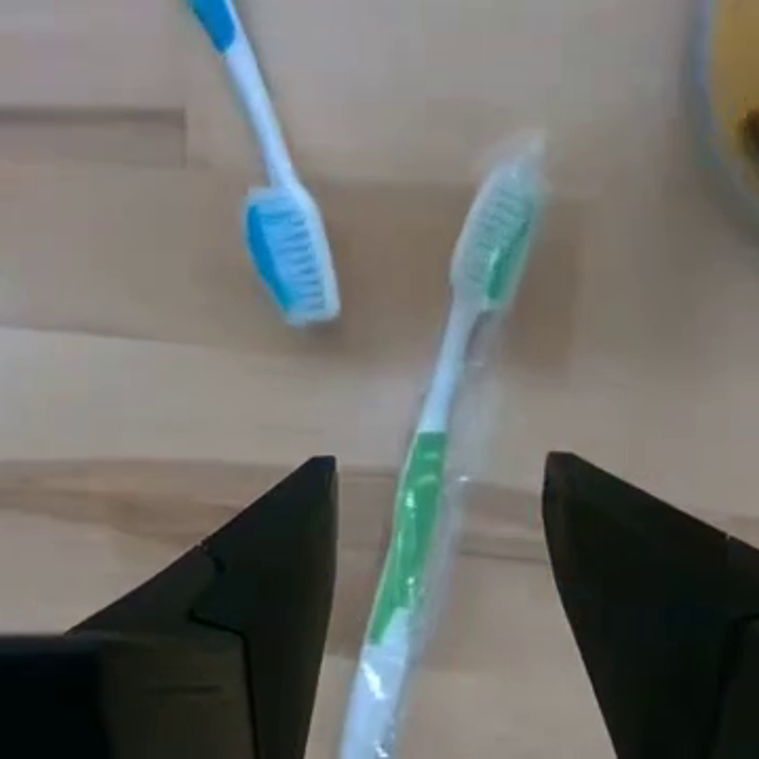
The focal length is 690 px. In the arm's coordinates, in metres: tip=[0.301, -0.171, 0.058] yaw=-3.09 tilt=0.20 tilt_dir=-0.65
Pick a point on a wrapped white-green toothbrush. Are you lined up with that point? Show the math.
Wrapped white-green toothbrush: pixel (424, 488)
Where the gripper would land: (472, 388)
Error right in the image: about -0.011 m
Error up in the image: about -0.026 m
Image right, in the arm's axes = (cos(yaw), sin(yaw)) = (cos(-3.09), sin(-3.09)) = (-0.999, -0.052)
Image up, in the arm's axes = (-sin(yaw), cos(yaw)) = (0.052, -0.999)
Move = error right * image right + error up * image up = -0.011 * (-0.999, -0.052) + (-0.026) * (0.052, -0.999) = (0.010, 0.027) m
Target = tip + move = (0.301, -0.171) + (0.010, 0.027) = (0.311, -0.144) m
Length of the move = sqrt(0.010^2 + 0.027^2) = 0.029 m
Lined up (within 0.02 m)? 0.029 >= 0.02, so no
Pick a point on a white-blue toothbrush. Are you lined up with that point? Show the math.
White-blue toothbrush: pixel (270, 201)
Where the gripper would land: (472, 388)
Error right in the image: about -0.046 m
Error up in the image: about 0.046 m
Image right, in the arm's axes = (cos(yaw), sin(yaw)) = (cos(-3.09), sin(-3.09)) = (-0.999, -0.052)
Image up, in the arm's axes = (-sin(yaw), cos(yaw)) = (0.052, -0.999)
Move = error right * image right + error up * image up = -0.046 * (-0.999, -0.052) + 0.046 * (0.052, -0.999) = (0.048, -0.044) m
Target = tip + move = (0.301, -0.171) + (0.048, -0.044) = (0.349, -0.215) m
Length of the move = sqrt(0.048^2 + (-0.044)^2) = 0.065 m
Lined up (within 0.02 m)? 0.065 >= 0.02, so no
